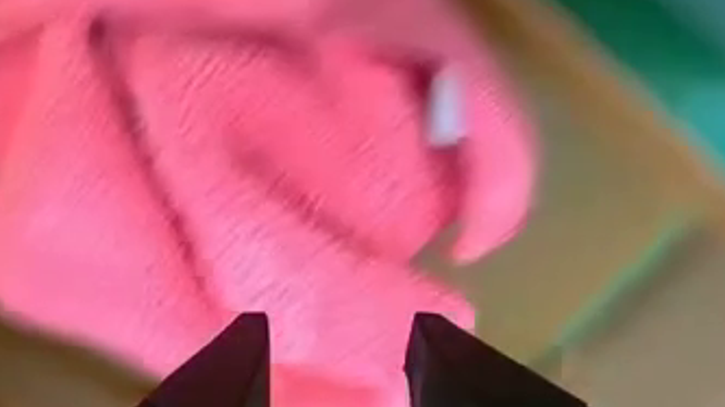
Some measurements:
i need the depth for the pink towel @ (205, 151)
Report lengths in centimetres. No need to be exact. 16
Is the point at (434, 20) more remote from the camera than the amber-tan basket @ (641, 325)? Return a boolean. False
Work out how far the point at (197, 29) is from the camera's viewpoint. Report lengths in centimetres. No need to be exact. 16
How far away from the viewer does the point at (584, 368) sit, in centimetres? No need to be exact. 29
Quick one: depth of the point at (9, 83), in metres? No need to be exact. 0.17
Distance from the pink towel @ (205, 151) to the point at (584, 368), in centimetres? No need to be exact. 19
